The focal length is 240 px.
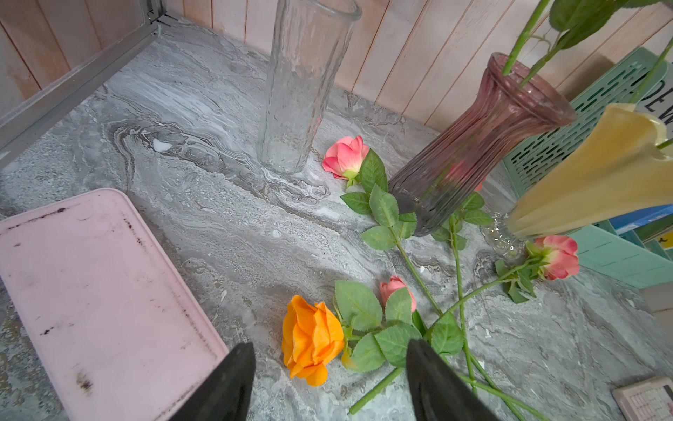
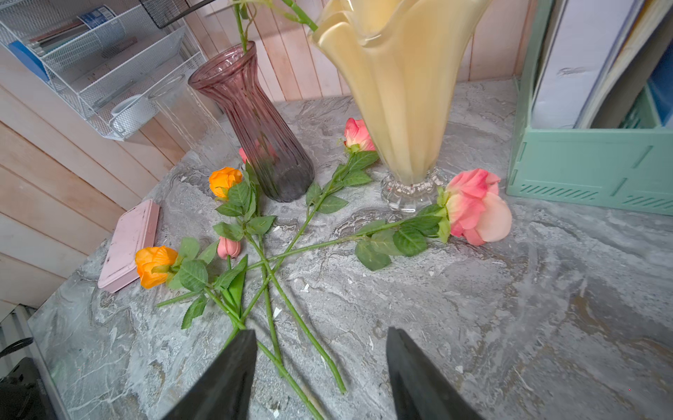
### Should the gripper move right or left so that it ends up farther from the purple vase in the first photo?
Left

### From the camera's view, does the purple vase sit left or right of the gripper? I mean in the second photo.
Left

